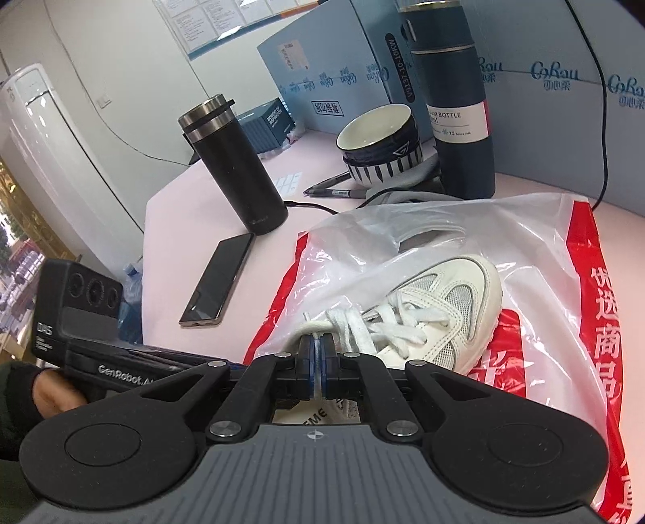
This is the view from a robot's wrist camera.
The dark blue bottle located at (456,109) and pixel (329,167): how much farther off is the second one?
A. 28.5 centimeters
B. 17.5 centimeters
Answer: A
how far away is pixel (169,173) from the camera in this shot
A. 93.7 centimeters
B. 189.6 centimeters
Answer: B
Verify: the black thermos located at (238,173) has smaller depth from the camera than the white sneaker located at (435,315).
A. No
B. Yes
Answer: A
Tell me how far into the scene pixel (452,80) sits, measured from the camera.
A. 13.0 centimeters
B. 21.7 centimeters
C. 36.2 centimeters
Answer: B
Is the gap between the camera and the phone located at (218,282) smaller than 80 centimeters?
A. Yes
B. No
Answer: A
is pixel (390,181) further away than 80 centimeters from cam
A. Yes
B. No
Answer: B
